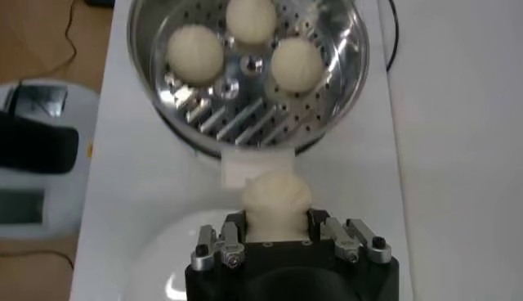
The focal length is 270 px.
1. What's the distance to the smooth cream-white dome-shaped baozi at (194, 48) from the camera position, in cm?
The depth is 34.2 centimetres.
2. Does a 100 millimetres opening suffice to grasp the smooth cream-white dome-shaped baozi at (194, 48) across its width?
Yes
